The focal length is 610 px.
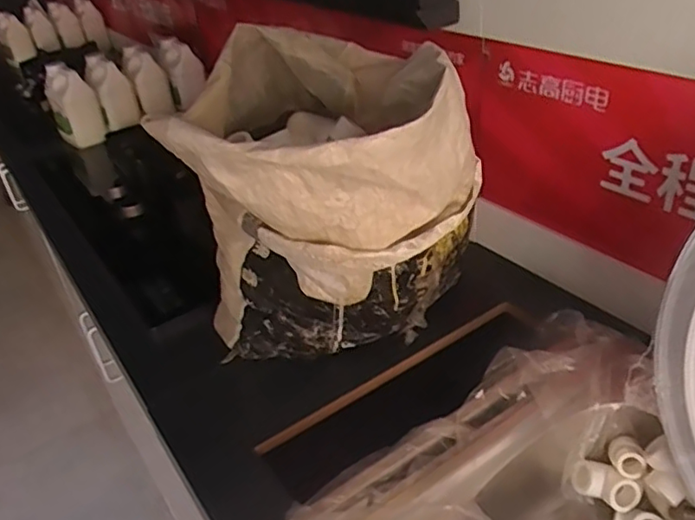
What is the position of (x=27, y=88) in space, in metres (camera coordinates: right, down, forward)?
(-0.887, -0.475, 1.687)

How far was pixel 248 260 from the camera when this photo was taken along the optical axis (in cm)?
65.5

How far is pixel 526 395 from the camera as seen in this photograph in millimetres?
634

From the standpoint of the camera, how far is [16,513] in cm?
163.2

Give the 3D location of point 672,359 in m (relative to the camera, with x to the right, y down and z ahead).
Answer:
(0.282, 0.086, 0.526)

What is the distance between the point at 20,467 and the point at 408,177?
1.742 meters

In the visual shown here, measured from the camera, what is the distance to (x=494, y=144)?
804 mm

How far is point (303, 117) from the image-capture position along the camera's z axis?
676 mm

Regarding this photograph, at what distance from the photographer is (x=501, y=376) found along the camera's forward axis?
0.640 m

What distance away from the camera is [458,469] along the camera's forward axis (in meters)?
0.562

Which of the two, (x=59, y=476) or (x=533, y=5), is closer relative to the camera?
(x=533, y=5)

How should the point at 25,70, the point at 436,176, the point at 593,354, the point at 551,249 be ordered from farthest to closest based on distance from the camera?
1. the point at 25,70
2. the point at 551,249
3. the point at 593,354
4. the point at 436,176

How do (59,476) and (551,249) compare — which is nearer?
(551,249)

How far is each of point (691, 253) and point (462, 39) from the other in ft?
1.266

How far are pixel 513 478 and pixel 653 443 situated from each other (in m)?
0.142

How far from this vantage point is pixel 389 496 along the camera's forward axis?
55.1 centimetres

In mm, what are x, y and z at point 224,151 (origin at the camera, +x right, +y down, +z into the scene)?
(-97, -86, 481)

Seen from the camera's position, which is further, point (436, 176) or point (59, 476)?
point (59, 476)

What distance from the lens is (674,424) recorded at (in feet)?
1.768

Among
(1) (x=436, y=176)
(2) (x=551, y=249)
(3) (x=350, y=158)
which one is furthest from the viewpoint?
(2) (x=551, y=249)

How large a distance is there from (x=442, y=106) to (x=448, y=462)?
324 mm

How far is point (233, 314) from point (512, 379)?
0.324 meters

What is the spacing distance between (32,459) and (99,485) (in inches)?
9.98
